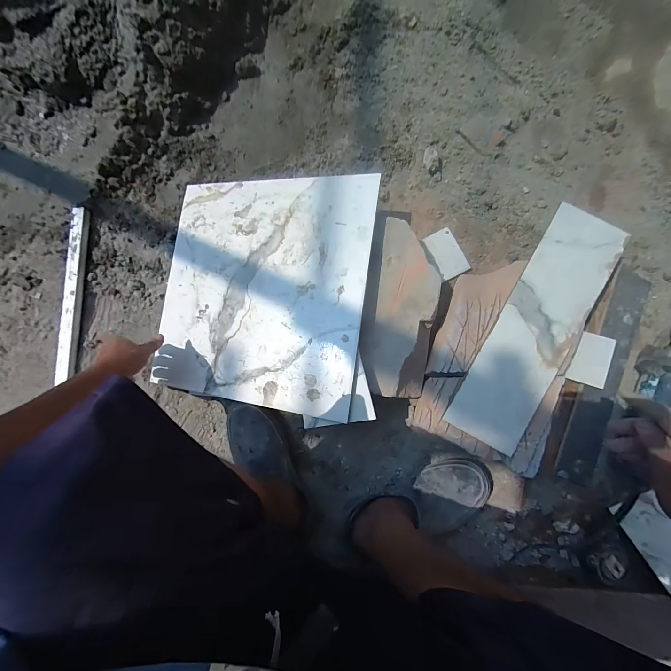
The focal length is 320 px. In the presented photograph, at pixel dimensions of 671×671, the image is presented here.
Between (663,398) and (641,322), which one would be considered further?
(641,322)

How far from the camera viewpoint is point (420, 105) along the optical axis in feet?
2.06

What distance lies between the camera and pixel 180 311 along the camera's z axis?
60.6 centimetres

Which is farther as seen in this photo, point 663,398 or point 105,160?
point 105,160

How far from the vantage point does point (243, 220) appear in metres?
0.58

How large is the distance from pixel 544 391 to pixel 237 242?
0.58 meters

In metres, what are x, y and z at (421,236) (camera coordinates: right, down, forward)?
(0.165, -0.191, 0.606)

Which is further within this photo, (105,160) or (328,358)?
(105,160)

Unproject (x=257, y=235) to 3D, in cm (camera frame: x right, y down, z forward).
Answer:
(-14.2, -18.1, 57.0)

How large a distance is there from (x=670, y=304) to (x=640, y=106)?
381 millimetres

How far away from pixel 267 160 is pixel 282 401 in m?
0.48

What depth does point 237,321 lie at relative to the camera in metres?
0.56

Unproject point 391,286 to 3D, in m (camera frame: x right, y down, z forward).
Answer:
(0.093, -0.082, 0.529)

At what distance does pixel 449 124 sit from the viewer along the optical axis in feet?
2.05

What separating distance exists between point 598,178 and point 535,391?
461 millimetres

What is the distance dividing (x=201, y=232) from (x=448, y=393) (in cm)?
54.6

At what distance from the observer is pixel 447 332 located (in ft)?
1.73

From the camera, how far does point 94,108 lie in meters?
0.66

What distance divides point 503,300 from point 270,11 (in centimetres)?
75.7

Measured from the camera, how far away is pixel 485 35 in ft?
2.03

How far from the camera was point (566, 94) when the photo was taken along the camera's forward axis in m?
0.62
